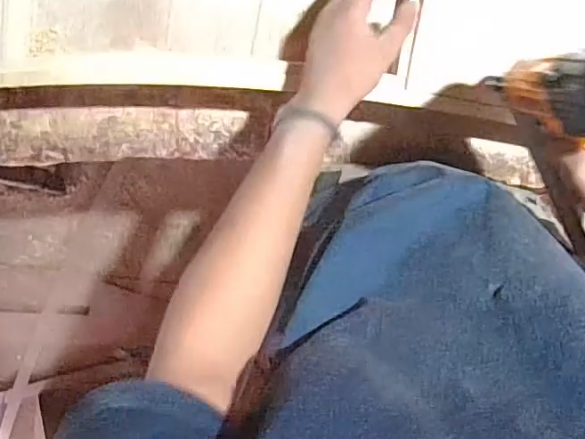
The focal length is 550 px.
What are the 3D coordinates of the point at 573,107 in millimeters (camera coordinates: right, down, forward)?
(179, -80, 321)

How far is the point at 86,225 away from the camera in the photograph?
133.4cm

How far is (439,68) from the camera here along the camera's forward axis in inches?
20.56

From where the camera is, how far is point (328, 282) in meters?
0.389

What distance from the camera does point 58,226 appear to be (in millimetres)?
1334

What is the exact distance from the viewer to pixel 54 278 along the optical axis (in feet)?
4.450

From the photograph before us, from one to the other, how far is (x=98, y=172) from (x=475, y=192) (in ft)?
3.698

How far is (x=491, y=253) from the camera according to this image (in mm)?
338

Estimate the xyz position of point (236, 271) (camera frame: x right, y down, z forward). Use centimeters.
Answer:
(-4.0, 3.7, 39.6)

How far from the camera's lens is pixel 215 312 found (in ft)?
1.270

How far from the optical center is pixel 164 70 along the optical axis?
1.771 ft

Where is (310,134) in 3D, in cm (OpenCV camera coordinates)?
(1.3, -6.8, 43.5)

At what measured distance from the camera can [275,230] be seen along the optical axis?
0.420m
